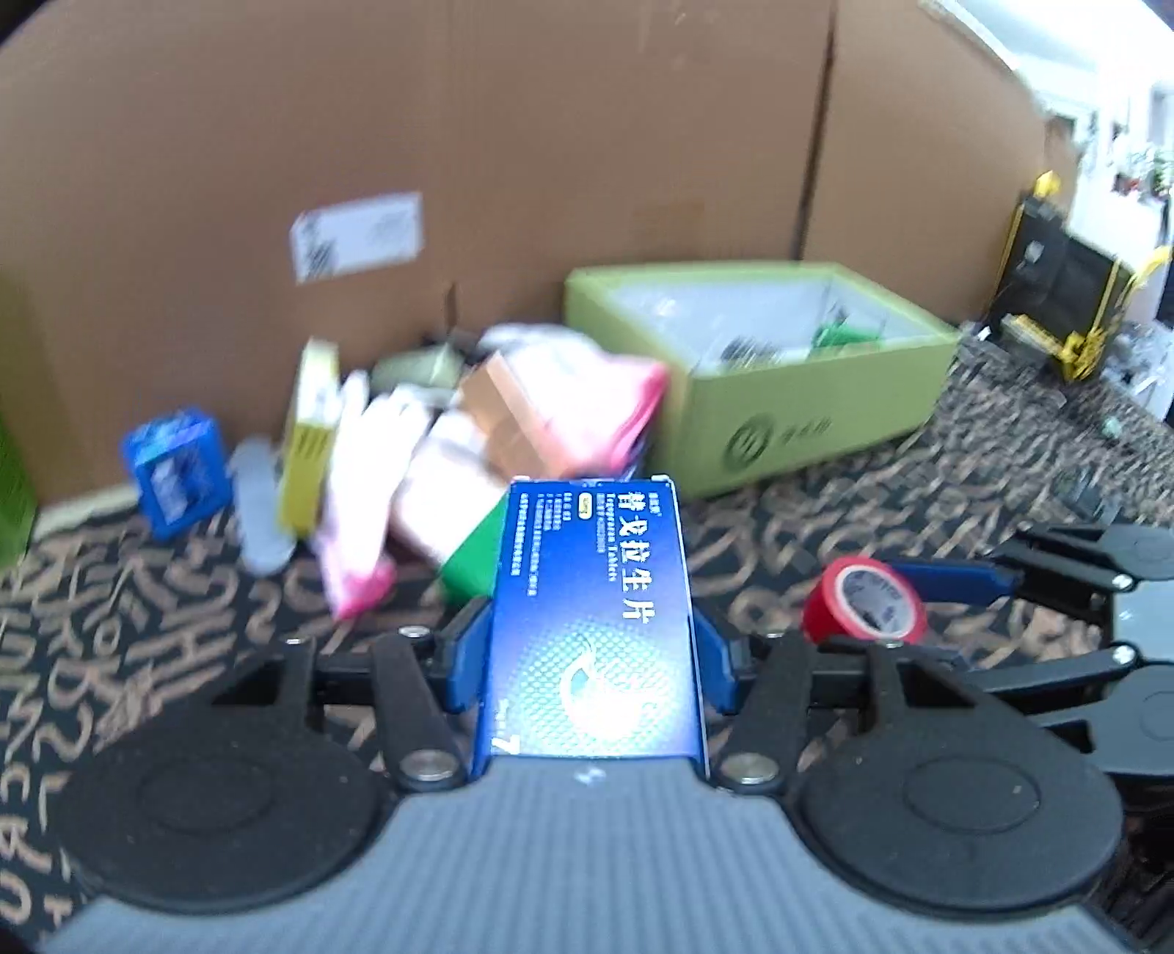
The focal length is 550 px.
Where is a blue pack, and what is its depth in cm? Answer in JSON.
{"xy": [593, 664], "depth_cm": 13.1}
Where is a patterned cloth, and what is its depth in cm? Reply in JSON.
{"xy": [984, 472], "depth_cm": 37.4}
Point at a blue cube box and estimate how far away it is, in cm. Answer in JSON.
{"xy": [173, 459], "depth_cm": 24.2}
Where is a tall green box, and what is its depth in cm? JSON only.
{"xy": [756, 402], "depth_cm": 29.5}
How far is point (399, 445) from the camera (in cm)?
27.8
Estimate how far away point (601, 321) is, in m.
0.346
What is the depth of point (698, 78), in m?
0.328
